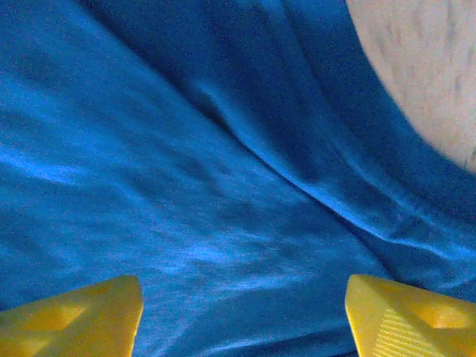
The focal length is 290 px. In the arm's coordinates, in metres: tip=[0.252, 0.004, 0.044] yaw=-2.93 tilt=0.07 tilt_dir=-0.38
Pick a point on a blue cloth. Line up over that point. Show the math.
Blue cloth: pixel (219, 152)
Going straight down, the gripper lands at: (247, 227)
Offset right in the image ≈ -0.011 m
Offset up in the image ≈ 0.035 m
Image right, in the arm's axes = (cos(yaw), sin(yaw)) = (cos(-2.93), sin(-2.93)) = (-0.978, -0.210)
Image up, in the arm's axes = (-sin(yaw), cos(yaw)) = (0.210, -0.978)
Move = offset right · image right + offset up · image up = -0.011 · (-0.978, -0.210) + 0.035 · (0.210, -0.978) = (0.018, -0.032) m
New position = tip + move = (0.252, 0.004) + (0.018, -0.032) = (0.270, -0.028) m
Length of the move = √(0.018² + (-0.032)²) = 0.037 m
Lined up before the move (within 0.02 m)? 0.037 ≥ 0.02, so no
